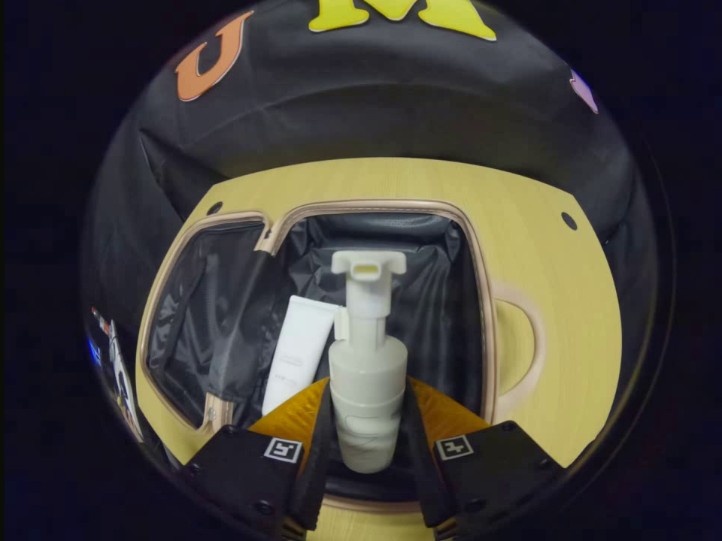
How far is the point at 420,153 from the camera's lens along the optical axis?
1.759ft

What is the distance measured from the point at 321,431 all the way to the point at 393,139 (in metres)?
0.612

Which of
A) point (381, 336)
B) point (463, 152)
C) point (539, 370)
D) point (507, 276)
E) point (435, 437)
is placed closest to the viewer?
point (435, 437)

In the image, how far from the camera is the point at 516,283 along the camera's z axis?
0.272m

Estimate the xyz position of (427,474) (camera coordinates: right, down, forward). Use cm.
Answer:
(2.1, 7.1, 4.8)

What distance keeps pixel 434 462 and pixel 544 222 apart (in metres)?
0.431

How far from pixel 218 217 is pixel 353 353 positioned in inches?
14.07

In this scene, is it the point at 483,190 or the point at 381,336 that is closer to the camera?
the point at 381,336

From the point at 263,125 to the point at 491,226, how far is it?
53.7cm

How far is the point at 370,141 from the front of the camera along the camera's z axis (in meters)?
0.518

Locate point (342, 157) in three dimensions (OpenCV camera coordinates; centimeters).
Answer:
(-4.6, -32.6, 56.6)

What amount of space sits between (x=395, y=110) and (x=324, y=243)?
0.404m

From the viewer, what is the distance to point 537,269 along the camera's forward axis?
0.915 feet

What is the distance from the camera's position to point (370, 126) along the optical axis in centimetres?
48.0

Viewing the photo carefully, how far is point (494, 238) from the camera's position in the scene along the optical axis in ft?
1.041

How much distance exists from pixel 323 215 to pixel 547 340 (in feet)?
1.052

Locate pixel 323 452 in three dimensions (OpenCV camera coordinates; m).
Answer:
(-0.014, 0.074, 0.065)

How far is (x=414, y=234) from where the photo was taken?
0.284m

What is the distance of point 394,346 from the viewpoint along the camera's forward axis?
103 millimetres

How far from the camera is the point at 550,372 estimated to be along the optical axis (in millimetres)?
201

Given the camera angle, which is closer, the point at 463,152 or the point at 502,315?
the point at 502,315

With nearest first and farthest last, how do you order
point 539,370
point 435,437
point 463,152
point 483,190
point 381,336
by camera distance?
point 435,437 < point 381,336 < point 539,370 < point 483,190 < point 463,152

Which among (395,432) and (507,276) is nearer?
(395,432)
